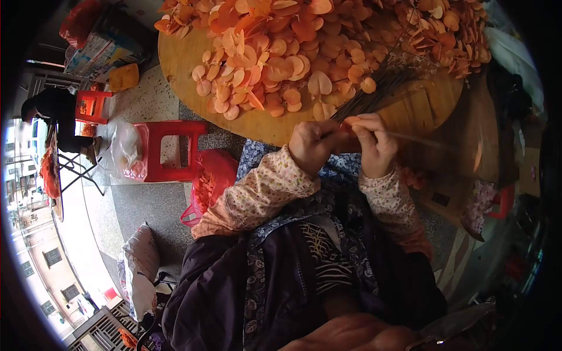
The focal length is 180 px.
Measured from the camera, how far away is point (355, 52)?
10.13 inches

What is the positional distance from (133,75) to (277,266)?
187.5cm

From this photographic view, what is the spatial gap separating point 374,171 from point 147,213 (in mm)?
1690

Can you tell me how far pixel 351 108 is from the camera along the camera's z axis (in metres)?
0.289

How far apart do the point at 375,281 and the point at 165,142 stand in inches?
56.19

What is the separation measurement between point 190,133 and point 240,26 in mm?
817

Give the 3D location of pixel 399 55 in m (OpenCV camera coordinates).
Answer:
(0.250, -0.242, 0.253)

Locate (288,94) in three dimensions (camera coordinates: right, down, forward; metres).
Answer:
(0.015, -0.134, 0.292)

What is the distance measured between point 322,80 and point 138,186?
63.86 inches

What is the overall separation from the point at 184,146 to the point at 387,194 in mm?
1239

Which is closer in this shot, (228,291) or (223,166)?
(228,291)

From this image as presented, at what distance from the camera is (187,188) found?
45.46 inches

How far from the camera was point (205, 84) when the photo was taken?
1.036 ft

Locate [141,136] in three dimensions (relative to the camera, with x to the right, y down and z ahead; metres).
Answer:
(-0.636, -0.163, 0.632)

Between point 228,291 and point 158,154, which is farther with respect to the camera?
point 158,154

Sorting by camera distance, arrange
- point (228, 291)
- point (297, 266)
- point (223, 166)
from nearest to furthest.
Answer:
point (228, 291) < point (297, 266) < point (223, 166)

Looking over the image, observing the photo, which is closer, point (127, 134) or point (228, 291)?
point (228, 291)

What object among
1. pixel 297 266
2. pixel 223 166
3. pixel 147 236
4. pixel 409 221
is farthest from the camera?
pixel 147 236

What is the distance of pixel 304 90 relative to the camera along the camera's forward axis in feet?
0.962

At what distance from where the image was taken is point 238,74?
0.943 feet

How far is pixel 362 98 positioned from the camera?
283 mm

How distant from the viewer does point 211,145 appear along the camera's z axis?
3.610 feet

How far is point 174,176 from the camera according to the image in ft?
2.595
